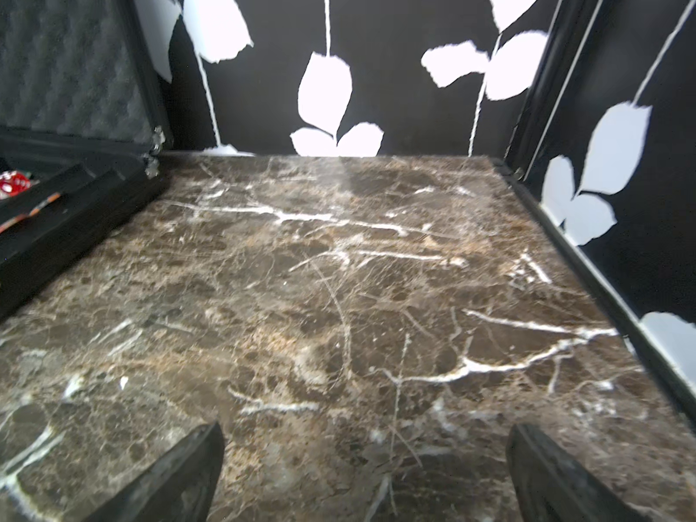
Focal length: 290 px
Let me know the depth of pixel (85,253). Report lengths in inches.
That's 11.4 inches.
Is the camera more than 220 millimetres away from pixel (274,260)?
Yes.
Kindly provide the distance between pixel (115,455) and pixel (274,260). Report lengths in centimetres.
~16.4 centimetres
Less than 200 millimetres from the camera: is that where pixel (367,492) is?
Yes.
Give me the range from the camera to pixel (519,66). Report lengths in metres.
Pixel (519,66) sits about 0.401 metres away.
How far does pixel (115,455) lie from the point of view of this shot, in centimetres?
16.9 centimetres or so.
